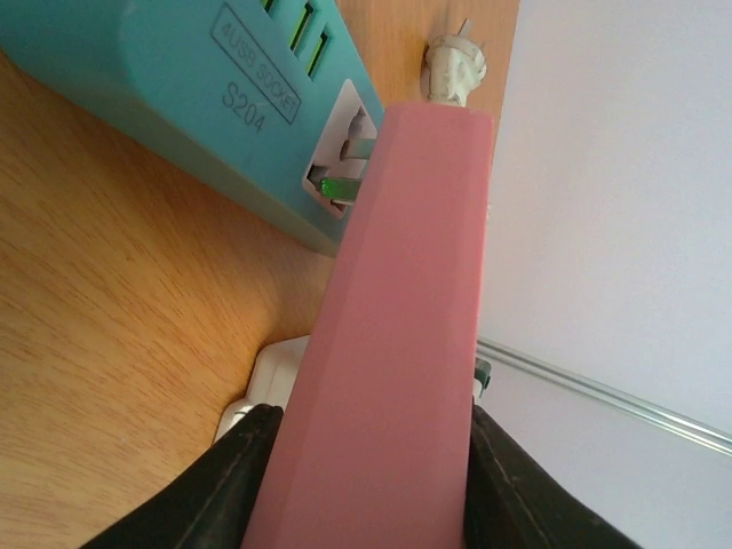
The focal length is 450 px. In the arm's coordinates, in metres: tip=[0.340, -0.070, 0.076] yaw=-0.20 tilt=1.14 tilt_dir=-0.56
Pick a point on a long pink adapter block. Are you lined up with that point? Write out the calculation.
Long pink adapter block: pixel (367, 469)
Spot straight below the gripper: (120, 310)
Error right in the picture ≈ -0.015 m, after correcting for the viewing angle (in raw pixels, the point is right of the landing spot)
Error up in the picture ≈ 0.022 m, after correcting for the viewing angle (in raw pixels, the point is below the landing spot)
Picture right, in the arm's axes = (cos(yaw), sin(yaw)) = (cos(-0.20), sin(-0.20)) = (0.980, -0.199)
Picture up, in the arm's axes = (-sin(yaw), cos(yaw)) = (0.199, 0.980)
Move = error right * picture right + error up * picture up = -0.015 * (0.980, -0.199) + 0.022 * (0.199, 0.980) = (-0.010, 0.025) m
New position = tip + move = (0.340, -0.070) + (-0.010, 0.025) = (0.330, -0.045) m
Length of the move = sqrt((-0.010)^2 + 0.025^2) = 0.027 m
Lined up (within 0.02 m)? 0.027 >= 0.02, so no
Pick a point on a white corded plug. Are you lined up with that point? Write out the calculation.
White corded plug: pixel (455, 60)
Spot straight below the gripper: (120, 310)
Error right in the picture ≈ 0.207 m
Error up in the picture ≈ 0.004 m
Picture right, in the arm's axes = (cos(yaw), sin(yaw)) = (cos(-0.20), sin(-0.20)) = (0.980, -0.199)
Picture up, in the arm's axes = (-sin(yaw), cos(yaw)) = (0.199, 0.980)
Move = error right * picture right + error up * picture up = 0.207 * (0.980, -0.199) + 0.004 * (0.199, 0.980) = (0.204, -0.037) m
New position = tip + move = (0.340, -0.070) + (0.204, -0.037) = (0.544, -0.107) m
Length of the move = sqrt(0.204^2 + (-0.037)^2) = 0.207 m
Lined up (within 0.02 m)? 0.207 >= 0.02, so no
